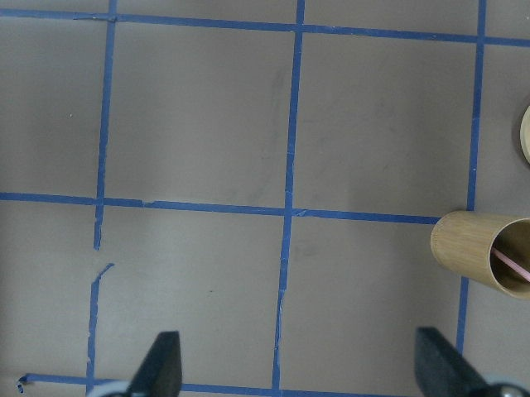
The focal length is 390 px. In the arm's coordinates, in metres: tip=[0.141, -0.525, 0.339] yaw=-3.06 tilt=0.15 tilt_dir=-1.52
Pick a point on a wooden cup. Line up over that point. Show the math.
Wooden cup: at (484, 251)
Where the gripper would land: (276, 253)
Gap right in the image ≈ 0.203 m
Gap up in the image ≈ 0.009 m
Image right, in the arm's axes = (cos(yaw), sin(yaw)) = (cos(-3.06), sin(-3.06)) = (-0.997, -0.082)
Image up, in the arm's axes = (-sin(yaw), cos(yaw)) = (0.082, -0.997)
Move = gap right × image right + gap up × image up = 0.203 × (-0.997, -0.082) + 0.009 × (0.082, -0.997) = (-0.202, -0.026) m
Goal = tip + move = (0.141, -0.525) + (-0.202, -0.026) = (-0.061, -0.551) m
Distance to move = √((-0.202)² + (-0.026)²) = 0.204 m
Lined up before moving (within 0.02 m)? 0.204 ≥ 0.02, so no
